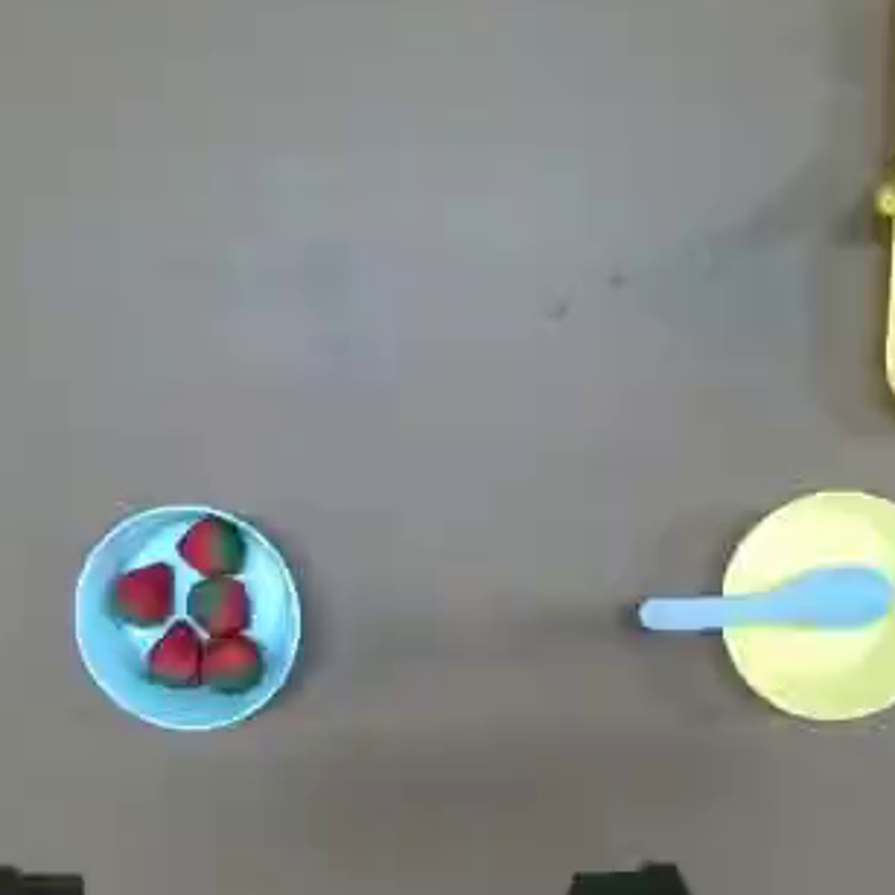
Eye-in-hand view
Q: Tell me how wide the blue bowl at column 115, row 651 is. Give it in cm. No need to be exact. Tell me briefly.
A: 12 centimeters wide.
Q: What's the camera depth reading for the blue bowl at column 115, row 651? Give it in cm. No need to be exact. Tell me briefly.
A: It's roughly 61 centimeters from the lens.
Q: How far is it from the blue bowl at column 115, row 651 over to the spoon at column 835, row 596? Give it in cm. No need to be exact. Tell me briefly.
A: They're about 39 centimeters apart.
